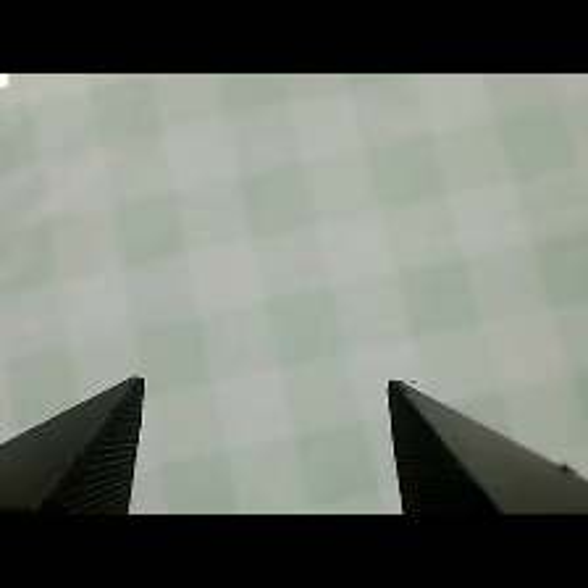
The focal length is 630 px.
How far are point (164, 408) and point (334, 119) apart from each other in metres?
0.199

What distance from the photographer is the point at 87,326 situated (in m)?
0.371

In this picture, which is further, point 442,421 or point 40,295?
point 40,295

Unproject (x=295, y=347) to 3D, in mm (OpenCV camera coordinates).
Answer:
(12, 25, 361)

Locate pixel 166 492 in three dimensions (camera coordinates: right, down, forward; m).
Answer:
(-0.060, 0.106, 0.354)

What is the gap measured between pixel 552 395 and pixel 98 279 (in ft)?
0.877

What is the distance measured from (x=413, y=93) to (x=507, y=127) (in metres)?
0.059

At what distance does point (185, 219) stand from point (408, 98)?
0.500ft

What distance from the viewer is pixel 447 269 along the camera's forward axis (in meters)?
0.362

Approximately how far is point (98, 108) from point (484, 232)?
24.5cm

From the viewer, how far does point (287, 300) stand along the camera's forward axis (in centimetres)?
36.6

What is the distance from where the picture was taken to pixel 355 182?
0.373 meters

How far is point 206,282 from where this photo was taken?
370 millimetres

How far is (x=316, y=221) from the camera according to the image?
371 millimetres

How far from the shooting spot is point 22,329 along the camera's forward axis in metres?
0.373

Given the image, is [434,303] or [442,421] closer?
[442,421]

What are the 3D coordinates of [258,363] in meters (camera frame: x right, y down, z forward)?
(-0.009, 0.034, 0.361)

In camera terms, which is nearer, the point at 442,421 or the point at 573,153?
the point at 442,421

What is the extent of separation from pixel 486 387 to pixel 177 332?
178mm

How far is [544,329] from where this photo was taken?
0.353m

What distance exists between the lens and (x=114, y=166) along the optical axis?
1.263ft
